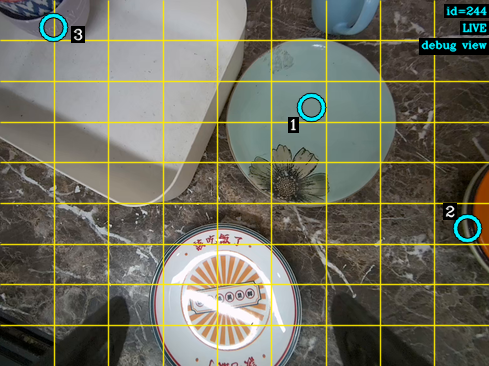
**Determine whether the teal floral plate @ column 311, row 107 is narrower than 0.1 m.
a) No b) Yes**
a

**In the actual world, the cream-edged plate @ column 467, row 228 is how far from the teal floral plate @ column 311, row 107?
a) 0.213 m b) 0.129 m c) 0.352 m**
a

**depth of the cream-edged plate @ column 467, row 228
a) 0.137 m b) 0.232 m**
b

